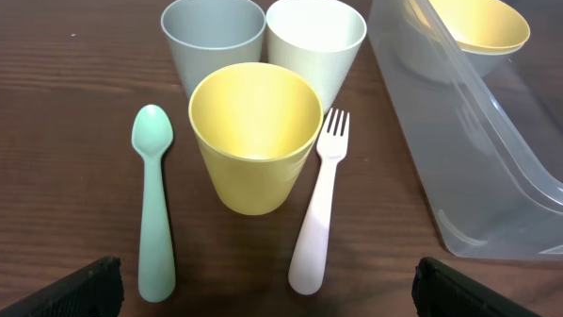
- the yellow cup near [256, 105] offset from gripper (L/R): Left by 4 mm
- Cam-frame end effector up/down to face the white cup near [316, 32]: Up
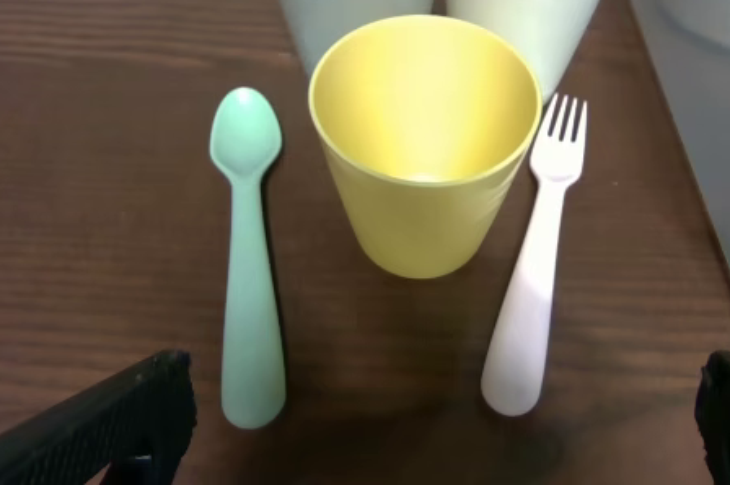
- the yellow cup near [426, 88] offset from gripper (L/R): Left by 4 mm
- Cam-frame end effector up/down to face the yellow cup near [426, 88]: Up
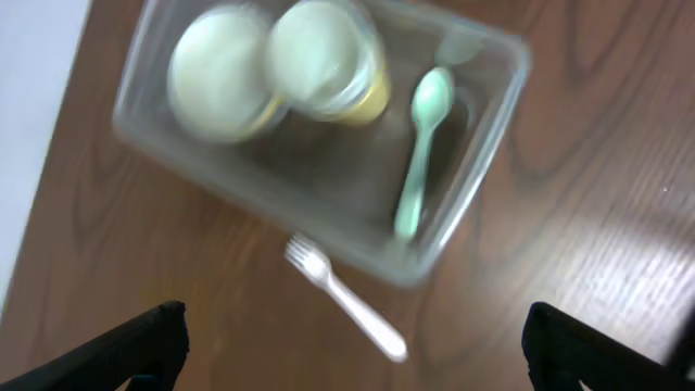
- the white plastic fork near [305, 255] offset from gripper (L/R): Left by 46 mm
